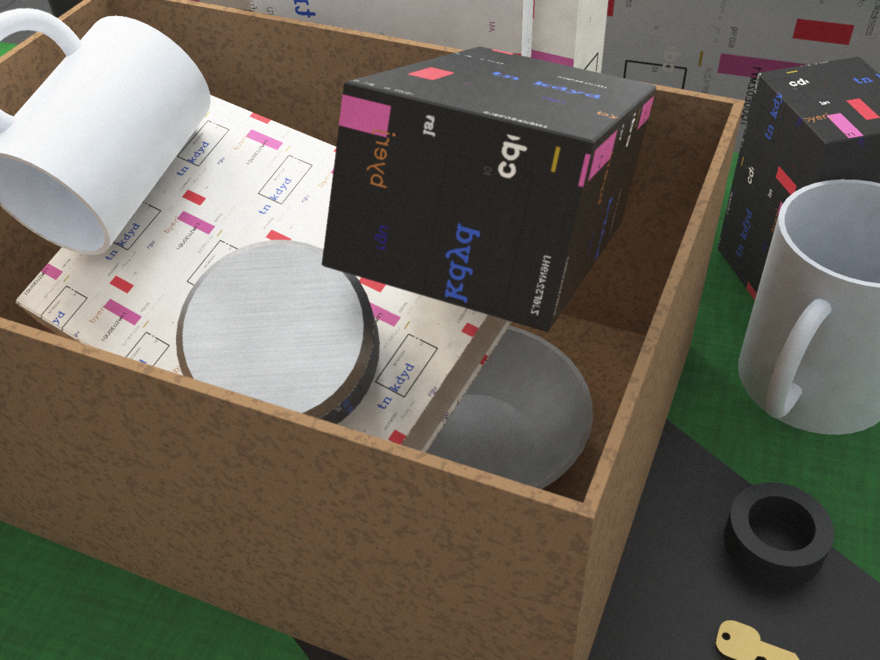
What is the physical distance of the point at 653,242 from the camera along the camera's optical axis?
0.538 m

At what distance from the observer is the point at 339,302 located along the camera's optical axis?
407 mm

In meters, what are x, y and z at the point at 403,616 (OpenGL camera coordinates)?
(-0.015, -0.118, -0.393)

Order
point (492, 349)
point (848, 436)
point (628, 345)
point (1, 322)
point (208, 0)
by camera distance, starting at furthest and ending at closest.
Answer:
point (208, 0)
point (628, 345)
point (848, 436)
point (492, 349)
point (1, 322)

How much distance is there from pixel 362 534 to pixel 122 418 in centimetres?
10.6

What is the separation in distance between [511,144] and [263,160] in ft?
0.731

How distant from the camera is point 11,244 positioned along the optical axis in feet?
1.815

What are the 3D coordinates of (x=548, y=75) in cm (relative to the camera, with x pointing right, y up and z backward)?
(4.9, 11.4, -42.8)

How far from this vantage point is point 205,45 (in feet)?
1.874

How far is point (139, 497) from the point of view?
0.418m

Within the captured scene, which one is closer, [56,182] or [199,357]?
[199,357]

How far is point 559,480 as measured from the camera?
0.511 m

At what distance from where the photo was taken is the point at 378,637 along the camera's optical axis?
41.7 centimetres

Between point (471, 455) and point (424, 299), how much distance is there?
0.112m

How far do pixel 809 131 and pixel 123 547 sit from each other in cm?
41.5

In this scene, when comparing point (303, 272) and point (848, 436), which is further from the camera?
point (848, 436)

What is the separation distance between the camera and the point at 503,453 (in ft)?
1.707
